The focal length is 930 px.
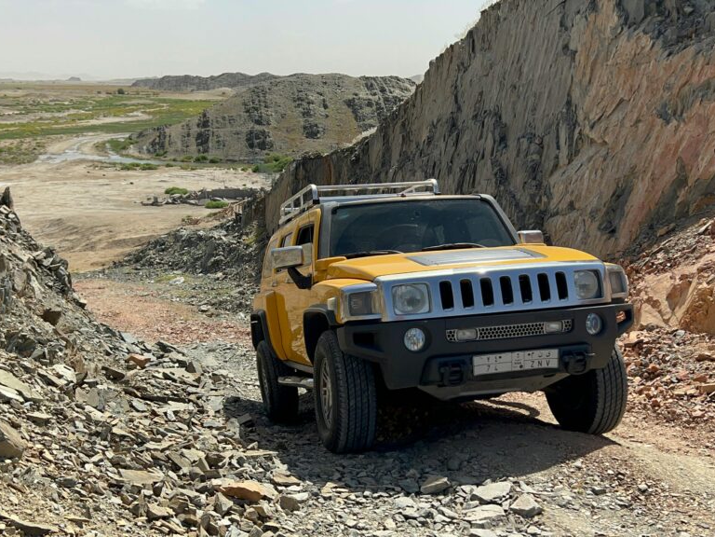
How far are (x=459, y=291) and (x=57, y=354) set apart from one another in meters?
4.24

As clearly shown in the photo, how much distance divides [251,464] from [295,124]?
70.7 m

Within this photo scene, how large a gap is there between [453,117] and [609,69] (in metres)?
6.79

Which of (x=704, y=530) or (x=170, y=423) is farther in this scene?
(x=170, y=423)

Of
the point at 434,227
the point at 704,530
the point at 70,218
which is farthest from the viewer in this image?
the point at 70,218

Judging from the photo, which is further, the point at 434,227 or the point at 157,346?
the point at 157,346

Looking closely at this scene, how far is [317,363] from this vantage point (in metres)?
7.17

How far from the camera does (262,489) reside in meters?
6.15

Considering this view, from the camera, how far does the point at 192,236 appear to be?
3372cm

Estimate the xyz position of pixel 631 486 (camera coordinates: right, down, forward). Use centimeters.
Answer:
(178, 141, 606)

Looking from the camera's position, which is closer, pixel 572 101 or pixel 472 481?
pixel 472 481

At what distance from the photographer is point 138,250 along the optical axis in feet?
118

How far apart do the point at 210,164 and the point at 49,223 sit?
33036 millimetres

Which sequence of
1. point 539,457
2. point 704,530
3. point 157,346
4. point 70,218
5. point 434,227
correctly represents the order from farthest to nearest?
point 70,218 > point 157,346 > point 434,227 > point 539,457 > point 704,530

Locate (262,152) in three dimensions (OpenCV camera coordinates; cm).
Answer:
(-799, -970, 7744)

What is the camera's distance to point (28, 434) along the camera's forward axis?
609cm

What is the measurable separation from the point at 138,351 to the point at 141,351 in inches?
5.3

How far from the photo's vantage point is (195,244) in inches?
1301

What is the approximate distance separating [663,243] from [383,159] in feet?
46.8

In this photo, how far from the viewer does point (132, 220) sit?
4401cm

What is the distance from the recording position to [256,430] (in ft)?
29.0

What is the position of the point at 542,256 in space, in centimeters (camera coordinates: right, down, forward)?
(138, -9, 695)

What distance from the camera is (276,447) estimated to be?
7984mm
